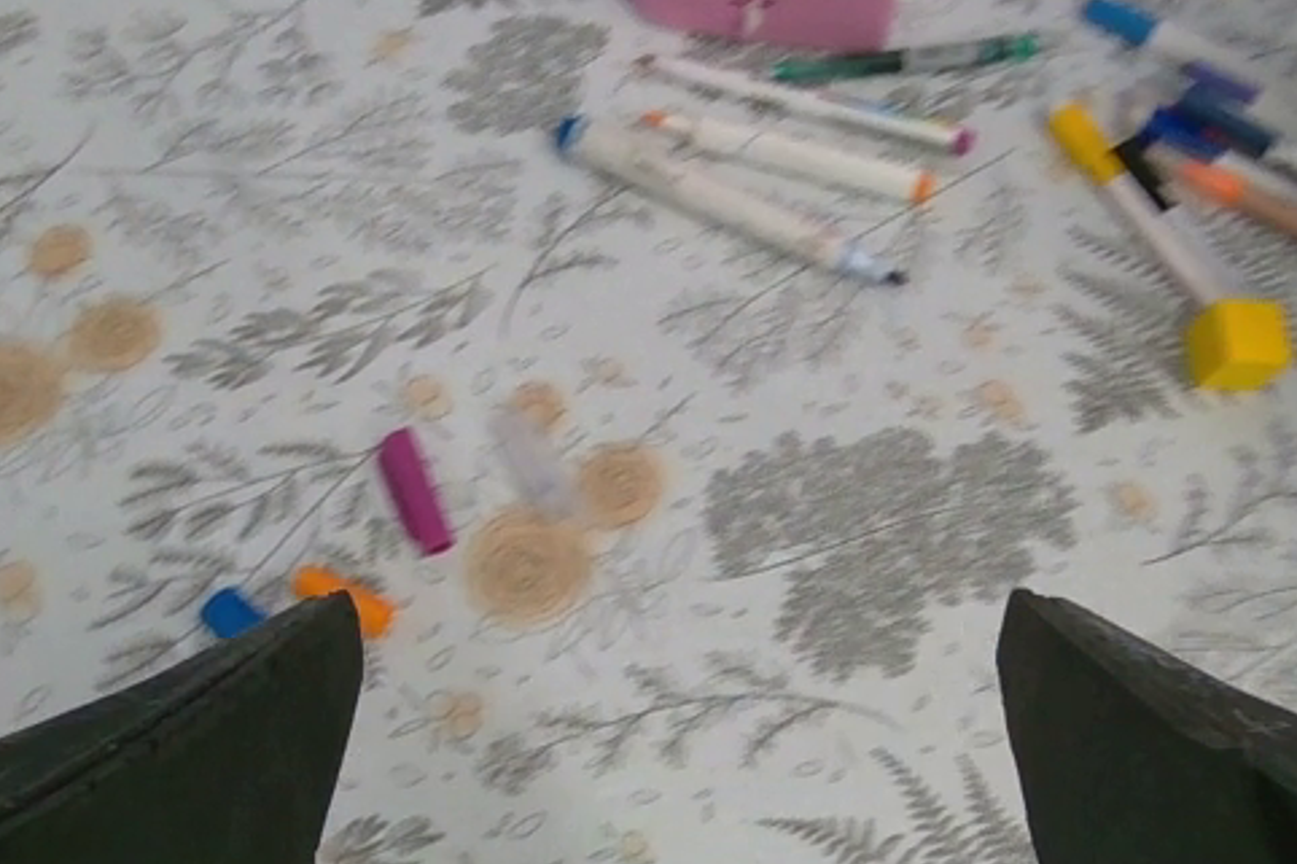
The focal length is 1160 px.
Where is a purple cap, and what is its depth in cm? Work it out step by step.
Pixel: (402, 464)
Endpoints: (390, 433), (435, 554)
Size in pixels = sqrt((435 - 390)**2 + (554 - 433)**2) = 129 px
True size ~ 4.2 cm
Distance from the camera = focal length * true size / size in pixels = 1160 * 4.2 / 129 = 37.8 cm
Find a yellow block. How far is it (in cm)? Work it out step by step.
Pixel: (1233, 343)
Endpoints: (1239, 300), (1239, 391)
Size in pixels = 391 - 300 = 91 px
True size ~ 3.3 cm
Distance from the camera = focal length * true size / size in pixels = 1160 * 3.3 / 91 = 42.1 cm
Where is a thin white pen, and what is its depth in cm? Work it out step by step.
Pixel: (735, 141)
Endpoints: (642, 116), (931, 191)
Size in pixels = sqrt((931 - 642)**2 + (191 - 116)**2) = 299 px
True size ~ 11.4 cm
Distance from the camera = focal length * true size / size in pixels = 1160 * 11.4 / 299 = 44.2 cm
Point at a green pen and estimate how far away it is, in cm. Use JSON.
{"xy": [964, 55], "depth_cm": 47.4}
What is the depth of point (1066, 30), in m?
0.494
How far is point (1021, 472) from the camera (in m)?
0.410
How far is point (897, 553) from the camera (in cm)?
39.2
